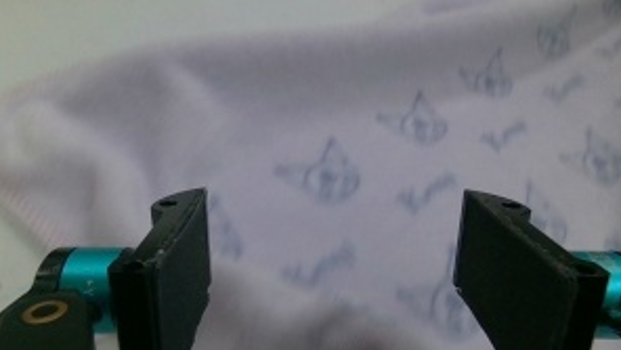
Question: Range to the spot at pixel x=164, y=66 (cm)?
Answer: 17

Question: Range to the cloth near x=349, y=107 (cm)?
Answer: 18

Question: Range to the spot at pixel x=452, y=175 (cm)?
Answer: 18

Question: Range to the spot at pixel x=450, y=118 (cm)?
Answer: 19

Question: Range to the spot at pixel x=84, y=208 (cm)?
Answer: 13

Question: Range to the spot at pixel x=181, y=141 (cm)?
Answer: 15

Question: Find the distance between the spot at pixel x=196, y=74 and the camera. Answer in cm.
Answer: 17

